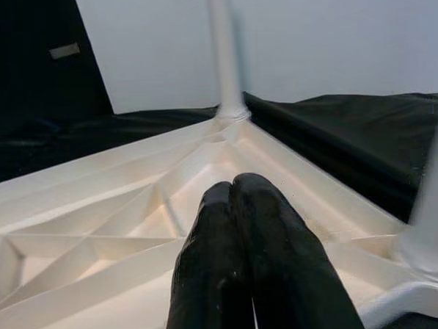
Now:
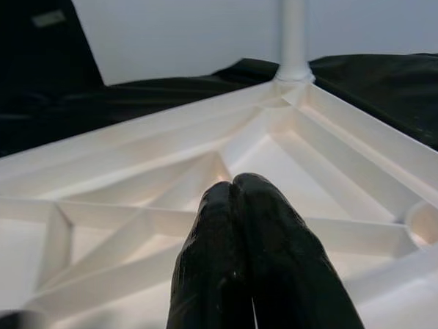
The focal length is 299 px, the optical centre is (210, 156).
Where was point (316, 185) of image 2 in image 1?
hidden
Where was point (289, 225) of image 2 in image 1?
on the gripper
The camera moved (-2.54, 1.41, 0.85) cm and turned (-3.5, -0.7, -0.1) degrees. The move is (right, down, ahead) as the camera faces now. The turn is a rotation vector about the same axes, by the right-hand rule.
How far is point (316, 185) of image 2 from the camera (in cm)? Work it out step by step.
Same point in image 1: hidden, so can't triangulate
Estimated depth ≈ 26.3 cm
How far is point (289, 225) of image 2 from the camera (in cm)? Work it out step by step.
Same point in image 1: it moves with the camera, so can't triangulate
Estimated depth ≈ 6.6 cm
